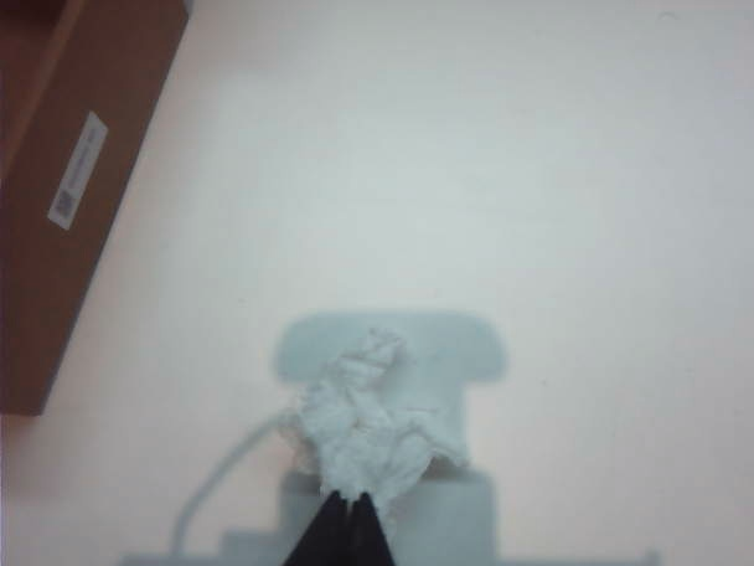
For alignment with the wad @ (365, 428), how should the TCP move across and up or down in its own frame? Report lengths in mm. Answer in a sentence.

The alignment correction needed for the wad @ (365, 428) in gripper coordinates is 6 mm to the left and 56 mm down.

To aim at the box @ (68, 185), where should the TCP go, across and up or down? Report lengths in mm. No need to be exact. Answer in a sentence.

Getting the TCP in line with the box @ (68, 185) takes 111 mm to the left and 11 mm up.

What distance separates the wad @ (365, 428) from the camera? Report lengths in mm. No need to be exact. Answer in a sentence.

By my estimate, the wad @ (365, 428) is 190 mm from the camera.

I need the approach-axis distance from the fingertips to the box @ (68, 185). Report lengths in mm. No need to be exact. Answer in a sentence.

The along-axis distance from the fingertips to the box @ (68, 185) works out to 124 mm.

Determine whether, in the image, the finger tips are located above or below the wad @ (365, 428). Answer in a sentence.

The finger tips appear below the wad @ (365, 428) in the image.

